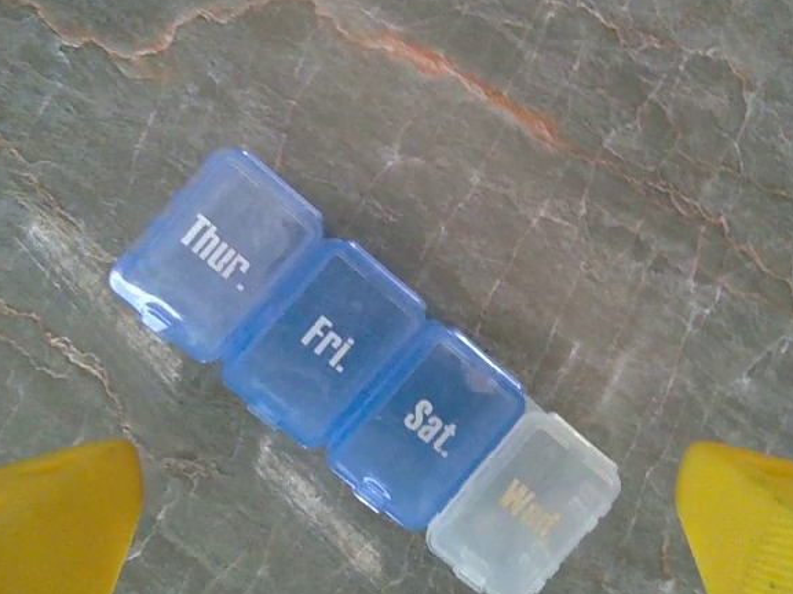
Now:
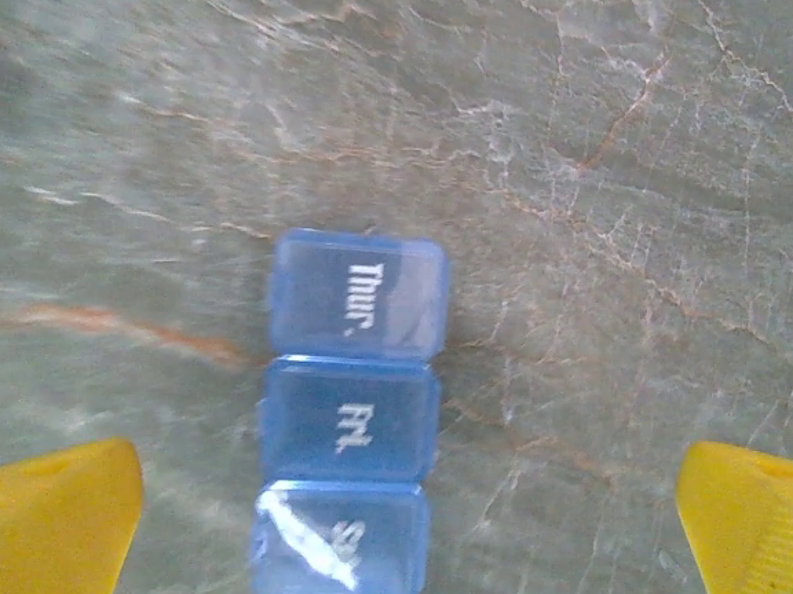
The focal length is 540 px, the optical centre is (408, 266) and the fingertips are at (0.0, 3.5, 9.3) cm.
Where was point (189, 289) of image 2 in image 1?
[528, 58]
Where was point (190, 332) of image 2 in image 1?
[520, 101]
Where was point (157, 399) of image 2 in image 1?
[471, 159]
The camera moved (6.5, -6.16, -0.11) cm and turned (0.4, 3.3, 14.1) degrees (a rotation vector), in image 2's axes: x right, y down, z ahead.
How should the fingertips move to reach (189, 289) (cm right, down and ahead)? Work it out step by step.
Match in image 1: (528, 58)
Lens distortion: small
With the camera's turn undone = (528, 58) rotated by (-0.4, -3.3, -14.1) degrees = (443, 45)
Parallax in x = 443 - 189 = 254 px
Pixels from centre = 443 - 408 = 35 px
Depth = (focal length * move right - pixels from centre * move ahead) / parallax = (540 * 6.5 - 35 * (-0.11)) / 254 = (3510 - (-3.85)) / 254 = 3513.85 / 254 = 13.8 cm
Right of the camera = (x - centre x) * depth / focal length = (189 - 408) * 13.8 / 540 = -5.6 cm
Down from the camera = (y - centre y) * depth / focal length = (289 - 266) * 13.8 / 540 = 0.6 cm
Offset = (right, down, depth) - fingertips = (-5.6, 0.6, 13.8) - (0.0, 3.5, 9.3) = (-5.6, -2.9, 4.5) cm
Between the fingers? no
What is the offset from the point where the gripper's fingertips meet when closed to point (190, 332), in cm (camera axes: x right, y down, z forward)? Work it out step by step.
Match in image 1: (520, 101)
Lens distortion: small
With the camera's turn undone = (520, 101) rotated by (-0.4, -3.3, -14.1) degrees = (446, 88)
Parallax in x = 446 - 190 = 256 px
Pixels from centre = 446 - 408 = 38 px
Depth = (focal length * move right - pixels from centre * move ahead) / parallax = (540 * 6.5 - 38 * (-0.11)) / 256 = (3510 - (-4.18)) / 256 = 3514.18 / 256 = 13.7 cm
Right of the camera = (x - centre x) * depth / focal length = (190 - 408) * 13.7 / 540 = -5.5 cm
Down from the camera = (y - centre y) * depth / focal length = (332 - 266) * 13.7 / 540 = 1.7 cm
Offset = (right, down, depth) - fingertips = (-5.5, 1.7, 13.7) - (0.0, 3.5, 9.3) = (-5.5, -1.8, 4.4) cm
Between the fingers? no
